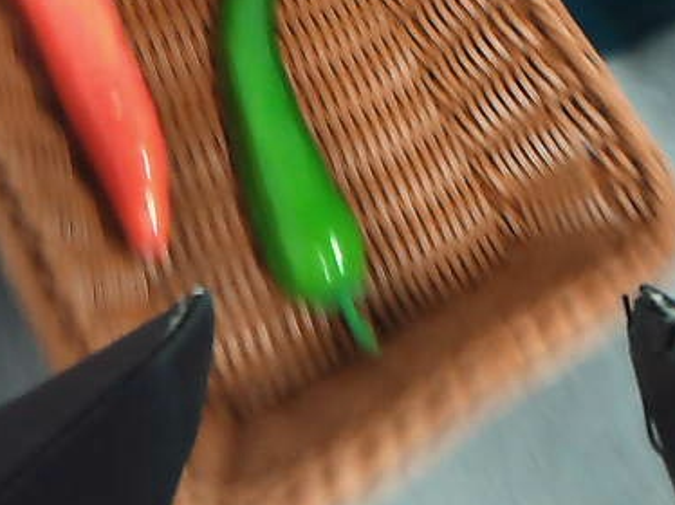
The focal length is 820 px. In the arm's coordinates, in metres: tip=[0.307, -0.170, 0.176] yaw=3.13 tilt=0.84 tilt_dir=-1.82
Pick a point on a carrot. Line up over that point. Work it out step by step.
Carrot: pixel (71, 24)
Going straight down, the gripper lands at: (322, 418)
Gap right in the picture ≈ -0.087 m
Gap up in the picture ≈ 0.118 m
Picture right, in the arm's axes = (cos(yaw), sin(yaw)) = (cos(3.13), sin(3.13)) = (-1.000, 0.012)
Picture up, in the arm's axes = (-sin(yaw), cos(yaw)) = (-0.012, -1.000)
Move = gap right × picture right + gap up × picture up = -0.087 × (-1.000, 0.012) + 0.118 × (-0.012, -1.000) = (0.086, -0.119) m
Goal = tip + move = (0.307, -0.170) + (0.086, -0.119) = (0.393, -0.289) m
Length of the move = √(0.086² + (-0.119)²) = 0.147 m
Lined up before the move (within 0.02 m)? 0.147 ≥ 0.02, so no
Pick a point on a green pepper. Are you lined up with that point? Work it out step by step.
Green pepper: pixel (282, 141)
Going straight down, the gripper lands at: (322, 418)
Gap right in the picture ≈ -0.018 m
Gap up in the picture ≈ 0.088 m
Picture right, in the arm's axes = (cos(yaw), sin(yaw)) = (cos(3.13), sin(3.13)) = (-1.000, 0.012)
Picture up, in the arm's axes = (-sin(yaw), cos(yaw)) = (-0.012, -1.000)
Move = gap right × picture right + gap up × picture up = -0.018 × (-1.000, 0.012) + 0.088 × (-0.012, -1.000) = (0.017, -0.088) m
Goal = tip + move = (0.307, -0.170) + (0.017, -0.088) = (0.324, -0.258) m
Length of the move = √(0.017² + (-0.088)²) = 0.090 m
Lined up (within 0.02 m)? 0.090 ≥ 0.02, so no
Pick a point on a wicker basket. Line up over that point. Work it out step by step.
Wicker basket: pixel (538, 186)
Going straight down, the gripper lands at: (322, 418)
Gap right in the picture ≈ 0.078 m
Gap up in the picture ≈ 0.088 m
Picture right, in the arm's axes = (cos(yaw), sin(yaw)) = (cos(3.13), sin(3.13)) = (-1.000, 0.012)
Picture up, in the arm's axes = (-sin(yaw), cos(yaw)) = (-0.012, -1.000)
Move = gap right × picture right + gap up × picture up = 0.078 × (-1.000, 0.012) + 0.088 × (-0.012, -1.000) = (-0.079, -0.087) m
Goal = tip + move = (0.307, -0.170) + (-0.079, -0.087) = (0.228, -0.257) m
Length of the move = √((-0.079)² + (-0.087)²) = 0.118 m
Lined up before the move (within 0.02 m)? 0.118 ≥ 0.02, so no
